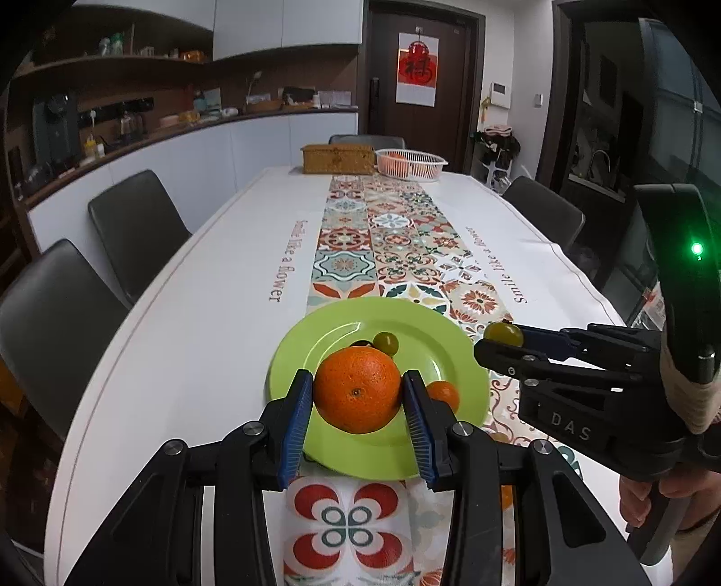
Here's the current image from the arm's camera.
Depth comparison of point (241, 105) and point (133, 269): the farther is point (241, 105).
As the crow flies, point (325, 279) to point (133, 269) is 0.75 meters.
The camera sees point (339, 89) at a depth of 1.58 meters.
Between point (325, 279) and point (504, 457), the lens is nearest to point (504, 457).
Point (389, 350) appears at a camera distance of 0.28 meters.
